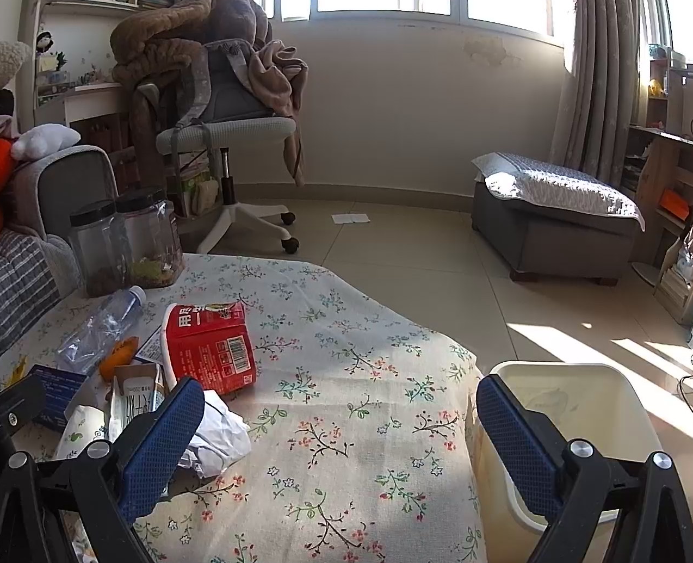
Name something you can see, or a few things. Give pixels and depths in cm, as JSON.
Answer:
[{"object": "office chair", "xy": [228, 132], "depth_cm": 93.0}, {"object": "cream bin", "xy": [614, 404], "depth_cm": 32.3}, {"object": "grey ottoman", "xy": [555, 214], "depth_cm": 95.4}]

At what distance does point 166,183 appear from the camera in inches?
45.42

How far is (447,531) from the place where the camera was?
0.19 m

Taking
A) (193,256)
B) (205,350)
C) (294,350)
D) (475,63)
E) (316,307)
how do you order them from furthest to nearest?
(475,63), (193,256), (316,307), (294,350), (205,350)

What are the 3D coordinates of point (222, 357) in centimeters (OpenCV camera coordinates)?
(-11.4, 7.0, 28.9)

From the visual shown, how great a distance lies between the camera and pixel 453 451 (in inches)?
10.12

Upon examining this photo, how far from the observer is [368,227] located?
4.957 ft

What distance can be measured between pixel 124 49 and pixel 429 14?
143.4 centimetres

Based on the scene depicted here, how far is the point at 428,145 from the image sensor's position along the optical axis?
1.67 meters

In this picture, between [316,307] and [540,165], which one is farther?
[540,165]

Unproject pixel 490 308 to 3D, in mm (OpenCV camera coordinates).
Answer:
(434, 80, 944)

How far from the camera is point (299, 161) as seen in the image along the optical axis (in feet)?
4.55

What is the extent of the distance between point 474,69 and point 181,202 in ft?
5.65

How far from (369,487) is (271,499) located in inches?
3.12

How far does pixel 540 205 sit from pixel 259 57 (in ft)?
3.65

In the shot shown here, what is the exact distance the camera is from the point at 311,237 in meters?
1.39

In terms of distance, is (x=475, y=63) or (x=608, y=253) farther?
(x=475, y=63)

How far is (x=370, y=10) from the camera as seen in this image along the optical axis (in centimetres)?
133.7
